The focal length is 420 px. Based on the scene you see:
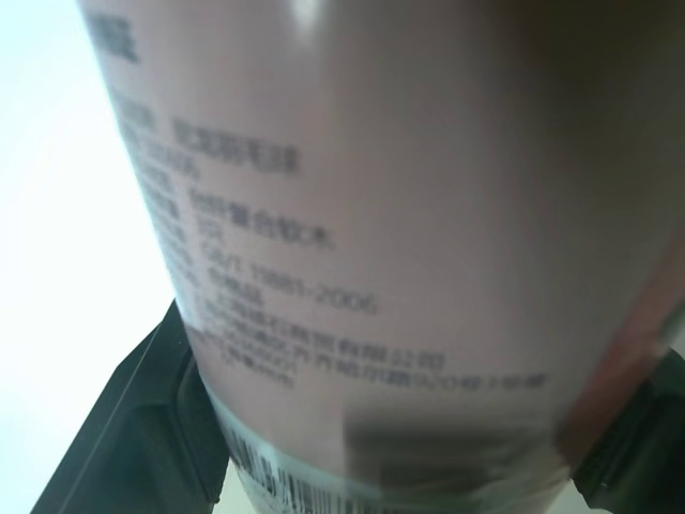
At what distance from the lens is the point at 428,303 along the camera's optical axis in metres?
0.05

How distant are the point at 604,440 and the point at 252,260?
5.9 centimetres

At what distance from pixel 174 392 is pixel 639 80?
0.07 meters

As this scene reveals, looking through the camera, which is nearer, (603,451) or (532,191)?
(532,191)

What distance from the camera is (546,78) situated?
0.04 m

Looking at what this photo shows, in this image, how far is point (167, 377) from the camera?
2.38 inches

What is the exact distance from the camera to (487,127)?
3.7 cm

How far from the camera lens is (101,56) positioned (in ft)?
0.15

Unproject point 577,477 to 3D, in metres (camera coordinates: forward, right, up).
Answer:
(0.067, 0.038, -0.035)

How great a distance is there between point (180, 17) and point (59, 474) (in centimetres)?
5.6

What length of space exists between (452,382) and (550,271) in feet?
0.06

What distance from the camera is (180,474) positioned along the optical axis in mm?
62

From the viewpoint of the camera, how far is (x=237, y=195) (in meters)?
0.04

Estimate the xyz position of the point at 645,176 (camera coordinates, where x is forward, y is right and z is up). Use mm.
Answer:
(40, 29, 8)

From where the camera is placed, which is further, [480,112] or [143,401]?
[143,401]

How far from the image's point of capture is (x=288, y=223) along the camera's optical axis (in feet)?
0.14

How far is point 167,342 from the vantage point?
0.06 metres

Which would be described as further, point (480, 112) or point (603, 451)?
point (603, 451)

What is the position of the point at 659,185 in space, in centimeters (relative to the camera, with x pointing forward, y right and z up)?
(4.1, 3.1, 0.7)

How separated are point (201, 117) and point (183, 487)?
5.4cm

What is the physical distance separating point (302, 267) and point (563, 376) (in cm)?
3.7
